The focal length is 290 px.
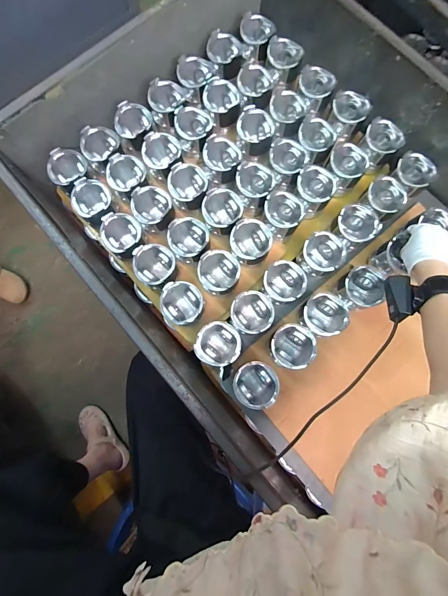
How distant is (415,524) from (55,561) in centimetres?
64.9

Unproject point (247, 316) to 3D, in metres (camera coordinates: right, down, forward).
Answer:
(0.050, 0.040, 0.625)

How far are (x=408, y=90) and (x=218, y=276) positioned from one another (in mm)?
531

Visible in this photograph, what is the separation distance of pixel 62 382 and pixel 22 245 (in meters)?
0.58

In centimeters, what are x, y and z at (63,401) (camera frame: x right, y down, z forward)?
(-56.7, 36.8, 103.1)

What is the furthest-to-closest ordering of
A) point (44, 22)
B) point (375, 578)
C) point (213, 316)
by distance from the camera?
point (44, 22), point (213, 316), point (375, 578)

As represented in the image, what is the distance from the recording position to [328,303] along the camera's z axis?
1.869 ft

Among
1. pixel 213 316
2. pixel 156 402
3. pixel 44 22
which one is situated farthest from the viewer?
pixel 44 22

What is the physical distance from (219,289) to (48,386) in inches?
34.58

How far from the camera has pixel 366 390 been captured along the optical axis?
59.5 cm

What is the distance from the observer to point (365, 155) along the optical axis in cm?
61.7

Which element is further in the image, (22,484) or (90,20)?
(90,20)

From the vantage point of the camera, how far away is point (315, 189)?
640 millimetres

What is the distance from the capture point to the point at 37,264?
1.16 meters

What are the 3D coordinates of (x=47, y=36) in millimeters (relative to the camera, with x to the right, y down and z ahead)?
(-652, -970, 1077)

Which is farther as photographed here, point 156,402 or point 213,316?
point 213,316

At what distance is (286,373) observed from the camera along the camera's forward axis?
615mm

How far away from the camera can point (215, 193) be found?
1.968ft

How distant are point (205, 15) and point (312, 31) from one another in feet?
0.79

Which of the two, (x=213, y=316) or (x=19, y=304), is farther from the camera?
(x=19, y=304)

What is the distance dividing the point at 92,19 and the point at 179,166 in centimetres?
99.2

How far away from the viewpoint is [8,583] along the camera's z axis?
51.0 centimetres

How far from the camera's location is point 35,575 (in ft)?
1.73
